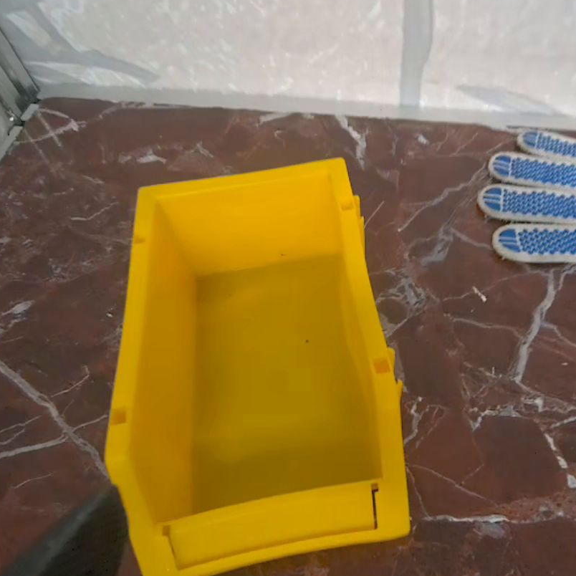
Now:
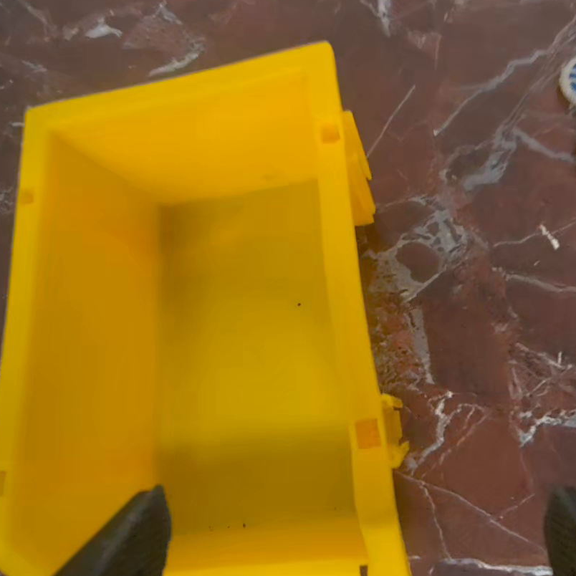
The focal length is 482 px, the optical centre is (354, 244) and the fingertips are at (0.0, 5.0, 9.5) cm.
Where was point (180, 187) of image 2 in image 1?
[218, 258]
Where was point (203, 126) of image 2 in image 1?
[253, 207]
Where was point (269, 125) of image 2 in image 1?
[297, 210]
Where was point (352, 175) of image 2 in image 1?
[359, 233]
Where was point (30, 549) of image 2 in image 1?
[144, 484]
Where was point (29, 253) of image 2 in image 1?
[143, 278]
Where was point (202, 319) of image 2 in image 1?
[227, 354]
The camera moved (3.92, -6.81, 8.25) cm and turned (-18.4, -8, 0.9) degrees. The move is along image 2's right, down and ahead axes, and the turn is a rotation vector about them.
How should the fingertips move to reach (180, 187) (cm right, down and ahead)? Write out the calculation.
In image 1: (218, 258)
Lens distortion: small
With the camera's turn undone = (218, 258) rotated by (18.4, 8, -0.9) degrees = (284, 102)
Parallax in x = 284 − 180 = 104 px
Pixels from centre = 284 − 354 = -70 px
Depth = (focal length × move right − pixels from centre × move ahead) ÷ parallax = (482 × 3.92 − (-70) × 8.25) ÷ 104 = (1889.44 − (-577.5)) ÷ 104 = 2466.94 ÷ 104 = 23.7 cm
Right of the camera = (x − centre x) × depth ÷ focal length = (180 − 354) × 23.7 ÷ 482 = -8.6 cm
Down from the camera = (y − centre y) × depth ÷ focal length = (187 − 244) × 23.7 ÷ 482 = -2.8 cm
From the fingertips = (right, down, depth) − fingertips = (-8.6, -2.8, 23.7) − (0.0, 5.0, 9.5) = (-8.6, -7.8, 14.2) cm
If I closed now, would that point be between the fingertips? no
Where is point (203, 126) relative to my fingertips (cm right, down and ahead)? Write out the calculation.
In image 1: (253, 207)
Lens distortion: small
With the camera's turn undone = (253, 207) rotated by (18.4, 8, -0.9) degrees = (315, 45)
Parallax in x = 315 − 203 = 112 px
Pixels from centre = 315 − 354 = -39 px
Depth = (focal length × move right − pixels from centre × move ahead) ÷ parallax = (482 × 3.92 − (-39) × 8.25) ÷ 112 = (1889.44 − (-321.75)) ÷ 112 = 2211.19 ÷ 112 = 19.7 cm
Right of the camera ≈ -6.2 cm
Down from the camera ≈ -4.5 cm
From the fingertips = (right, down, depth) − fingertips = (-6.2, -4.5, 19.7) − (0.0, 5.0, 9.5) = (-6.2, -9.5, 10.2) cm
If I closed now, would that point be between the fingertips? no
